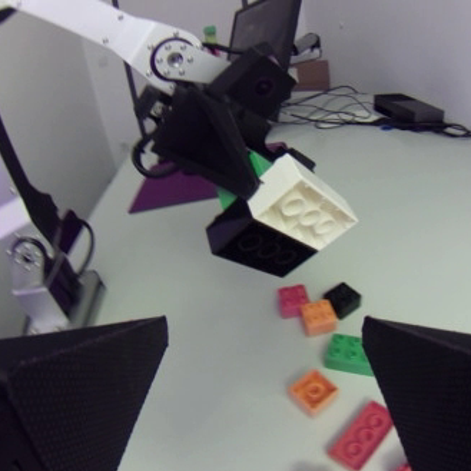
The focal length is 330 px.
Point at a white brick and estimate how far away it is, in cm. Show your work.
Position in the image: (305, 214)
Edges: (282, 233), (322, 182)
Apparent span = √((322 − 282)² + (233 − 182)²) = 65 px
Actual span ≈ 3.4 cm
Distance from the camera = focal length × actual span / apparent span = 330 × 3.4 / 65 = 17.3 cm
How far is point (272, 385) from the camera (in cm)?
29.0
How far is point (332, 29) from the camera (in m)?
1.620
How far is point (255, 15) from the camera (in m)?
0.872
